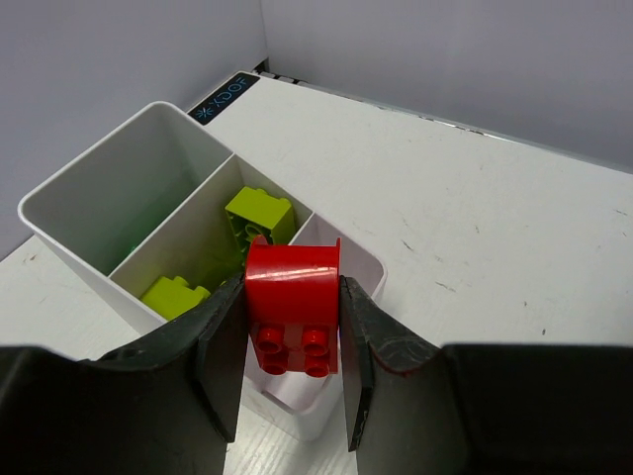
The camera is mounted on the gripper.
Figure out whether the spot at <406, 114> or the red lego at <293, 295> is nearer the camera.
red lego at <293, 295>
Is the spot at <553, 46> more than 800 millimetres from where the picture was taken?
No.
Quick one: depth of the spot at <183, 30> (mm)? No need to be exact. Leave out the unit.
398
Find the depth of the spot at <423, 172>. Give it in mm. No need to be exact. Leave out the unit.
358
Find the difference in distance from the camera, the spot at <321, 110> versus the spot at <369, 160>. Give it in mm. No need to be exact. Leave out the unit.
56
